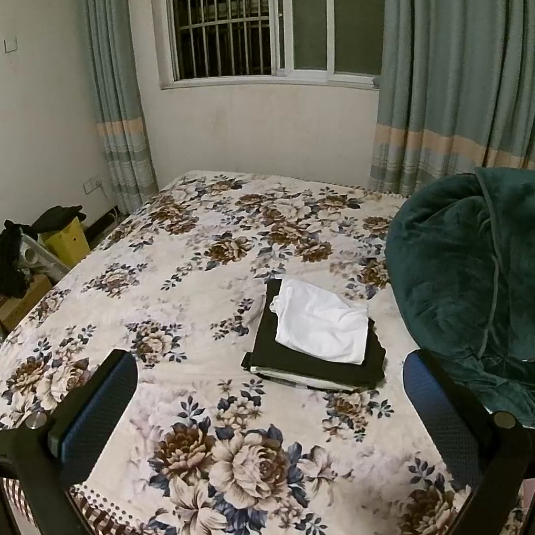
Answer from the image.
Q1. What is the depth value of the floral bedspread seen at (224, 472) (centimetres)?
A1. 62.9 cm.

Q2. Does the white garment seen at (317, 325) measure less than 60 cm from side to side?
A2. Yep.

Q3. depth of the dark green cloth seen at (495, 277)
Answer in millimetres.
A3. 832 mm.

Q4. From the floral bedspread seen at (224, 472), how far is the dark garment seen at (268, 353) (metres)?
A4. 0.316 m.

